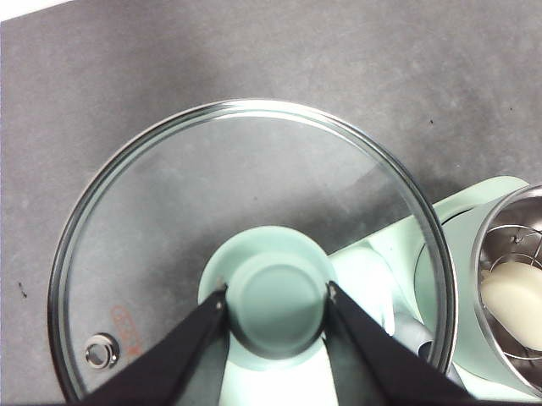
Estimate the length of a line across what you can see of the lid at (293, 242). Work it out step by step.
True size ≈ 15.2 cm
Edge pixels: (56, 254), (442, 235)
Size in the image = √((442 − 56)² + (254 − 235)²) = 386 px
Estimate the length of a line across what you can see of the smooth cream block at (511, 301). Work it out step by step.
True size ≈ 5.3 cm
Edge pixels: (511, 262), (511, 334)
Size in the image = 334 − 262 = 72 px
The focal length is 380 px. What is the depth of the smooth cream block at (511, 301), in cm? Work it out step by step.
Distance from the camera = focal length × true size ÷ size in the image = 380 × 5.3 ÷ 72 = 28.0 cm
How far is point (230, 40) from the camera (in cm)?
44.3
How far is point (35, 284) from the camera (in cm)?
36.0
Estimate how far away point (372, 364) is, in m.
0.08
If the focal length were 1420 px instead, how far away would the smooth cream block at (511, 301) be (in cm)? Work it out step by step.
Distance from the camera = focal length × true size ÷ size in the image = 1420 × 5.3 ÷ 72 = 104.5 cm
